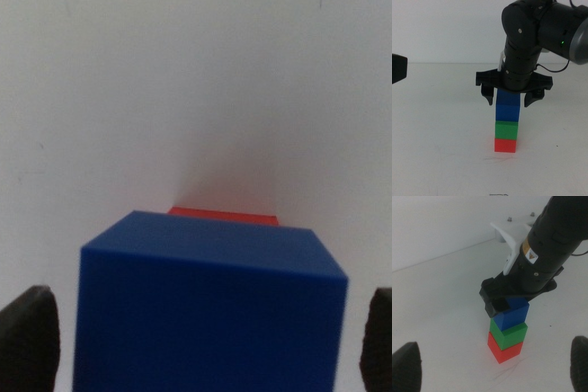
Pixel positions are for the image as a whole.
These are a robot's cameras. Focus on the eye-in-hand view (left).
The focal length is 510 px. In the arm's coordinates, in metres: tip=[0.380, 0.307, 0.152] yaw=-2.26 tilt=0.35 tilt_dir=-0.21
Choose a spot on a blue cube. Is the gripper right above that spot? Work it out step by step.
Blue cube: pixel (208, 308)
Going straight down, the gripper lands at: (218, 301)
Gap right in the picture ≈ -0.002 m
Gap up in the picture ≈ -0.002 m
Picture right, in the arm's axes = (cos(yaw), sin(yaw)) = (cos(-2.26), sin(-2.26)) = (-0.636, -0.772)
Picture up, in the arm's axes = (-sin(yaw), cos(yaw)) = (0.772, -0.636)
Move = gap right × picture right + gap up × picture up = -0.002 × (-0.636, -0.772) + (-0.002) × (0.772, -0.636) = (0.000, 0.003) m
Target = tip + move = (0.380, 0.307) + (0.000, 0.003) = (0.380, 0.310) m
Distance to move = √(0.000² + 0.003²) = 0.003 m
Lined up (within 0.02 m)? 0.003 < 0.02, so yes
